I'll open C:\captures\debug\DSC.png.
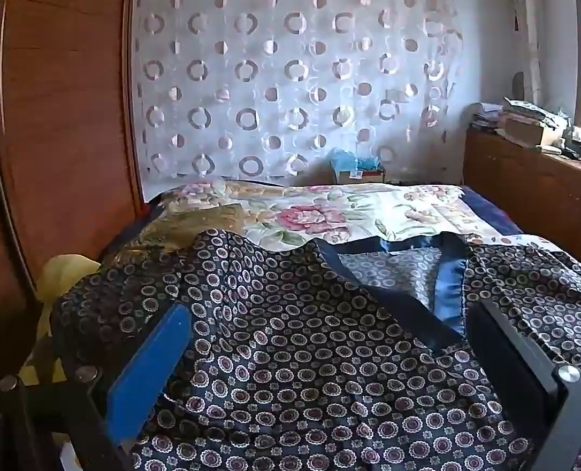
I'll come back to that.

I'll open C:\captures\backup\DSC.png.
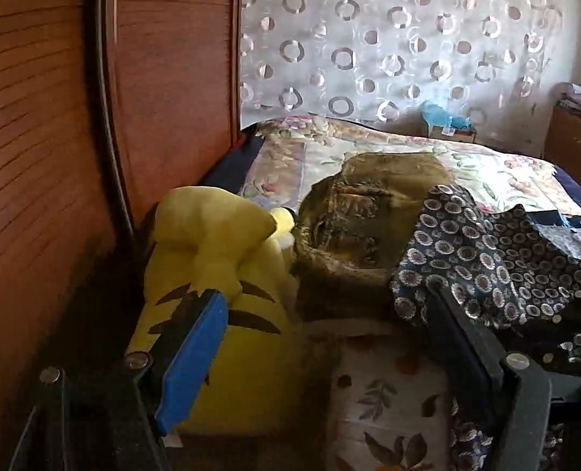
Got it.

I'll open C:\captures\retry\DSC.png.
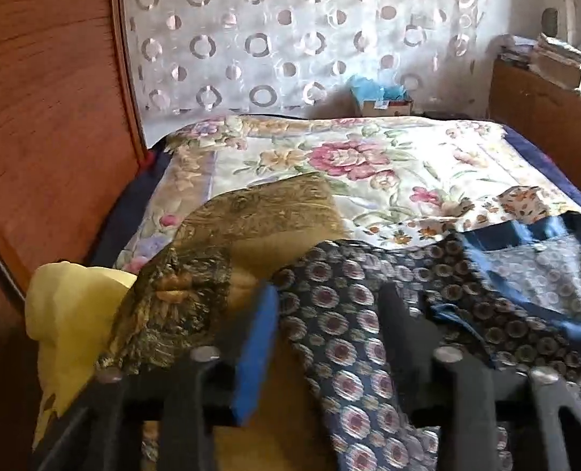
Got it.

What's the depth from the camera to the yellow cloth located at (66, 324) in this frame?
Looks like 29.6 cm.
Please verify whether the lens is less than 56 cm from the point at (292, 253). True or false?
True.
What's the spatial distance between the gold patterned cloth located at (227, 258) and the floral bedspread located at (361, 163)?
Close to 82.3 cm.
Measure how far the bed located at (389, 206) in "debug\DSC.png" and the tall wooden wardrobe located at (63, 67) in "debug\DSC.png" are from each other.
About 128.4 cm, straight-line.
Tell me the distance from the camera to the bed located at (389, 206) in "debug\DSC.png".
I'd estimate 131.1 cm.
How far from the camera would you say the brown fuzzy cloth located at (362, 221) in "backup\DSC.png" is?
Somewhere near 31.2 cm.
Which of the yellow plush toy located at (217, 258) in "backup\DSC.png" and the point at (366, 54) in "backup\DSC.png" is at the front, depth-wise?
Closer: the yellow plush toy located at (217, 258) in "backup\DSC.png"
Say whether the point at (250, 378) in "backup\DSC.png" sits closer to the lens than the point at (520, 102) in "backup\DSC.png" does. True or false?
True.
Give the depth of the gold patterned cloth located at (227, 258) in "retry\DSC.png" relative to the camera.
24.9 cm or so.
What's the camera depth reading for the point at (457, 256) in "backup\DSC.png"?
Around 23.4 cm.
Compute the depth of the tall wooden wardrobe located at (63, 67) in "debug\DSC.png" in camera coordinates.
68.1 cm or so.
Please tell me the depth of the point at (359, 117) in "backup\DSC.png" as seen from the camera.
Depth: 200.1 cm.
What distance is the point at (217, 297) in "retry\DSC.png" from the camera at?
The depth is 22.5 cm.
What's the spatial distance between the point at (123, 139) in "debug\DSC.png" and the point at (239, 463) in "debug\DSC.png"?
122.5 cm
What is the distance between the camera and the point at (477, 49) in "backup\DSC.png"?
The point at (477, 49) in "backup\DSC.png" sits about 158.1 cm away.
